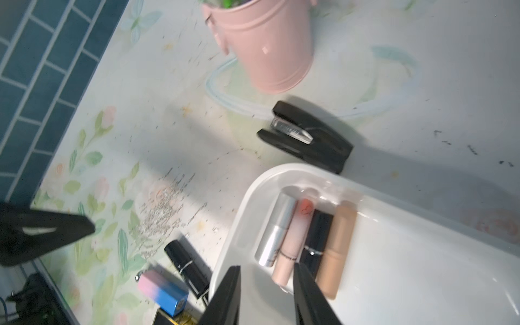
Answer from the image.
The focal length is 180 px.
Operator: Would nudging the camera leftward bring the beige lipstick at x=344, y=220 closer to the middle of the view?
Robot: no
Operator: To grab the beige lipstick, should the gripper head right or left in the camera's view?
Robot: right
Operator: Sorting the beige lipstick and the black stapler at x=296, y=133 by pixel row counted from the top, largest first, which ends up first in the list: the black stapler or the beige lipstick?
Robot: the beige lipstick
